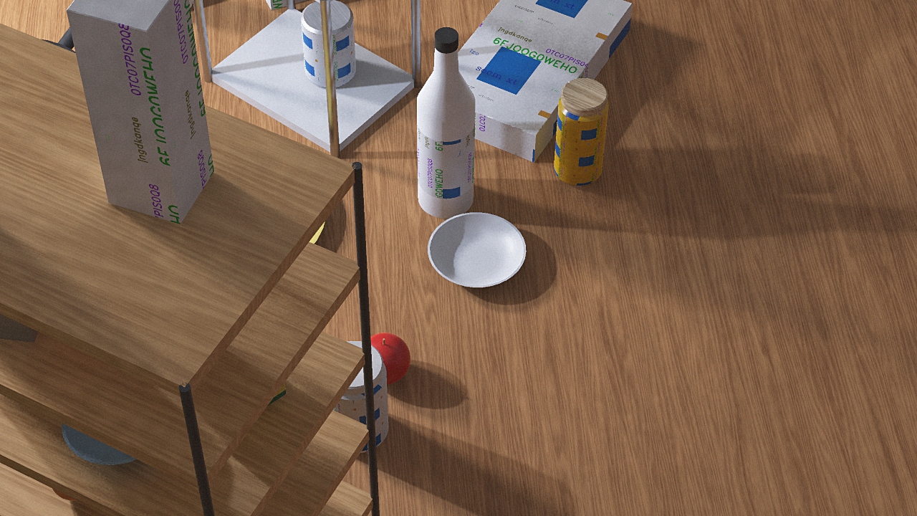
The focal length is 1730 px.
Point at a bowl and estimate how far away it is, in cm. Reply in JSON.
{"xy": [476, 249], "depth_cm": 230.9}
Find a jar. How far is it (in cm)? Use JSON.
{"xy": [581, 131], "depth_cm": 230.2}
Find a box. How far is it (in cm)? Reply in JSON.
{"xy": [144, 102], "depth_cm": 133.7}
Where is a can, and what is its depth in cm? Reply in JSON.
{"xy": [340, 43], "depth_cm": 242.6}
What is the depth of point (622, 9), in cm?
254.3
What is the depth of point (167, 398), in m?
1.488
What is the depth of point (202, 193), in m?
1.464
